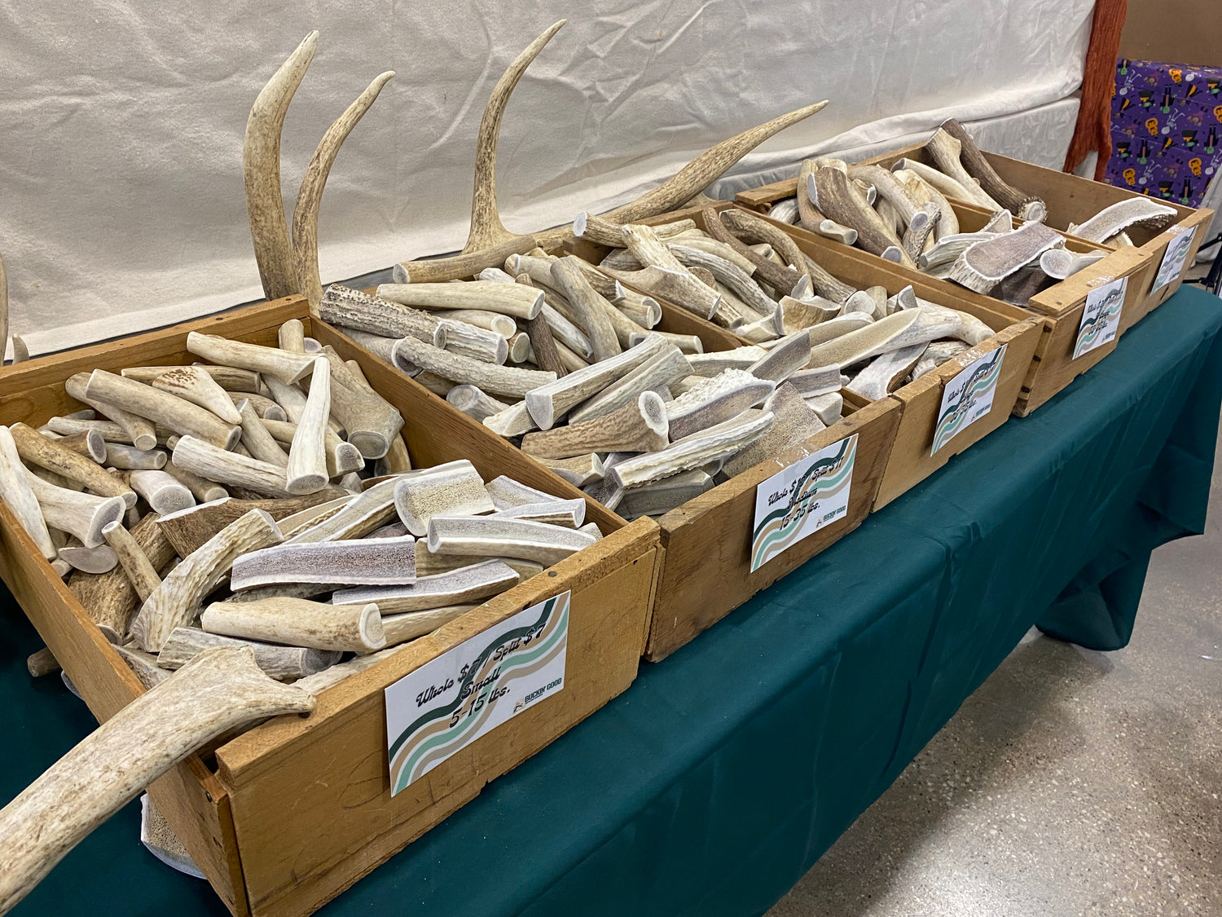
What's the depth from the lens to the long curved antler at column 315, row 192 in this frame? 144.0 cm.
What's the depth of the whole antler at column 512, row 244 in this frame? 163.3 cm.
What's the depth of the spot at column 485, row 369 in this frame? 133.7 cm.
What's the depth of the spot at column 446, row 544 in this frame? 104.9 cm.
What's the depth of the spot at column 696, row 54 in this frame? 212.2 cm.
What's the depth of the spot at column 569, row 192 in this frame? 210.0 cm.
